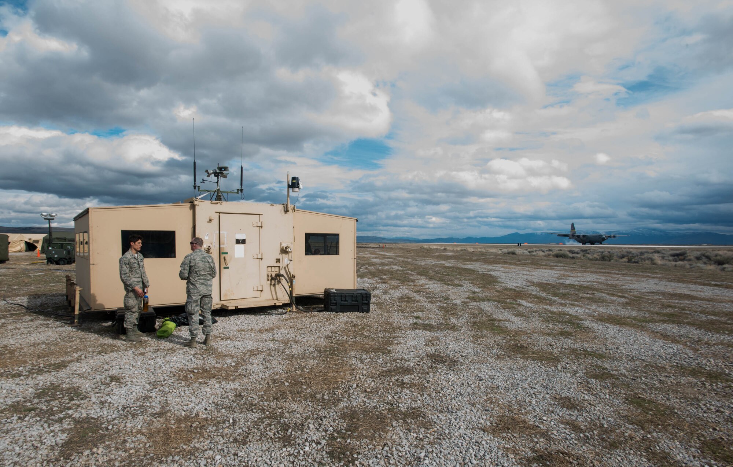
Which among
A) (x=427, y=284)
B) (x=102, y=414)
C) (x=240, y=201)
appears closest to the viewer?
(x=102, y=414)

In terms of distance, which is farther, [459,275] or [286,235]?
[459,275]

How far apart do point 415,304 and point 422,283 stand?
5.29m

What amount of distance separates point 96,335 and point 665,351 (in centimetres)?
1298

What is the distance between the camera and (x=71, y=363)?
656cm

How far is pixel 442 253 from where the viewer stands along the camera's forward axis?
49938 mm

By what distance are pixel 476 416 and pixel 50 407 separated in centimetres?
596

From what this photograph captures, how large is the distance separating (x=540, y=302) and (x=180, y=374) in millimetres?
12092

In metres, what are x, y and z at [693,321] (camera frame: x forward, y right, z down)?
(10.66, 9.81, 2.64)

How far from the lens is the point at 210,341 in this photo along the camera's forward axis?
8.00m

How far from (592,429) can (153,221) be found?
1034cm

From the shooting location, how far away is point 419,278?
20078 millimetres

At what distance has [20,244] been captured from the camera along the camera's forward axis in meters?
43.4

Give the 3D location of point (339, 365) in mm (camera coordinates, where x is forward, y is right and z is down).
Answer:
(6789, -522, 2519)

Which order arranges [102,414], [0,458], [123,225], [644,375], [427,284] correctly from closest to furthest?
[0,458] → [102,414] → [644,375] → [123,225] → [427,284]

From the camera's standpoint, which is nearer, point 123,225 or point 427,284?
point 123,225

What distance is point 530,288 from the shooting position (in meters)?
16.6

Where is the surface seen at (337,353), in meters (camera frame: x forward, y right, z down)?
(7.48, -0.61, 2.52)

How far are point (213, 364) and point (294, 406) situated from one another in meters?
2.36

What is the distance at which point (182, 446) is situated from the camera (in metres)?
4.18

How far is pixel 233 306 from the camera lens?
33.1ft

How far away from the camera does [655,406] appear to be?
17.6 feet

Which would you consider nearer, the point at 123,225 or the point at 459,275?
the point at 123,225
